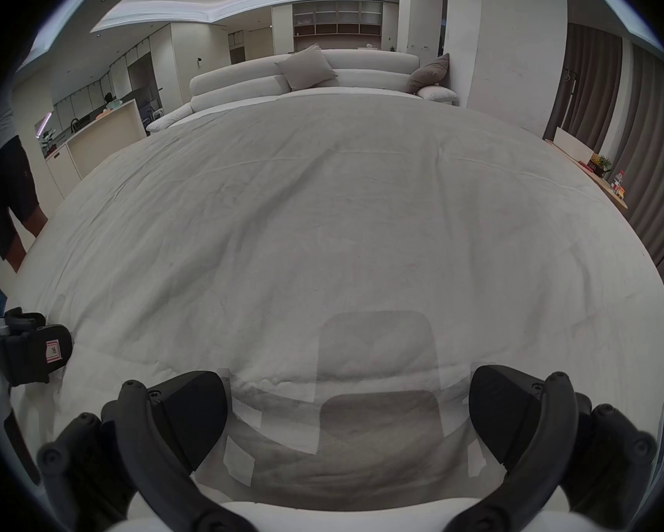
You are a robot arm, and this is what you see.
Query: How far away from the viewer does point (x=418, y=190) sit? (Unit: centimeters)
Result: 15.4cm from the camera.
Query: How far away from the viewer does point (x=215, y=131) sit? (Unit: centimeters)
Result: 31.6cm from the camera.
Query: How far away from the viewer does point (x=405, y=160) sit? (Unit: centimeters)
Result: 18.6cm from the camera.
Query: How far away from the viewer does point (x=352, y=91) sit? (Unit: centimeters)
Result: 132.1cm from the camera.
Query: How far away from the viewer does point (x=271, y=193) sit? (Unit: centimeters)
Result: 15.1cm from the camera.
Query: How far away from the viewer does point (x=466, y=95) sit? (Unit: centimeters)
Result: 98.0cm from the camera.
